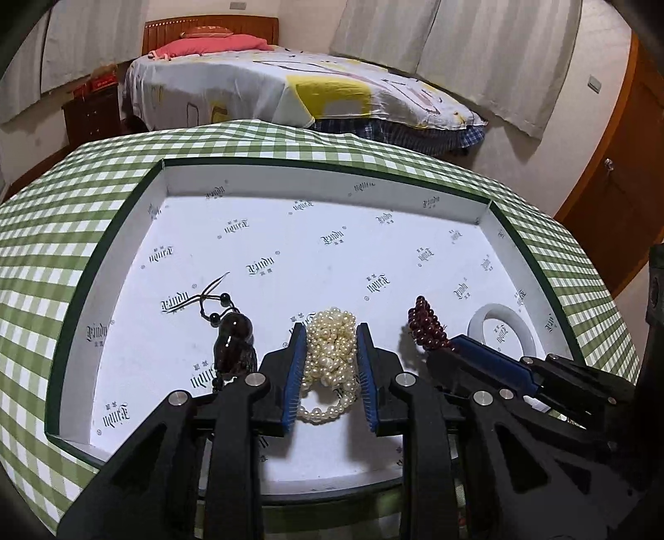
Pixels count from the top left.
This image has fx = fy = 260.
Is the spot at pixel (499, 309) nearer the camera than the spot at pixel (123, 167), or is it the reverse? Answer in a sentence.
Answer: The spot at pixel (499, 309) is nearer.
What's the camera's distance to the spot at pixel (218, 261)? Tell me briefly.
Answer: Somewhere near 15.3 cm.
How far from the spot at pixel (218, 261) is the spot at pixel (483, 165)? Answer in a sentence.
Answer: It comes to 173.0 cm.
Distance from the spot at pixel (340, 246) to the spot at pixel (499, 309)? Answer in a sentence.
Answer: I'd say 13.5 cm.
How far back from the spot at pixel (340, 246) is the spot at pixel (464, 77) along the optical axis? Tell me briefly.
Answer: Close to 86.4 cm.
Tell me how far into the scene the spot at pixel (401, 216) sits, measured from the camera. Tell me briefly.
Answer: Estimated at 22.8 cm.
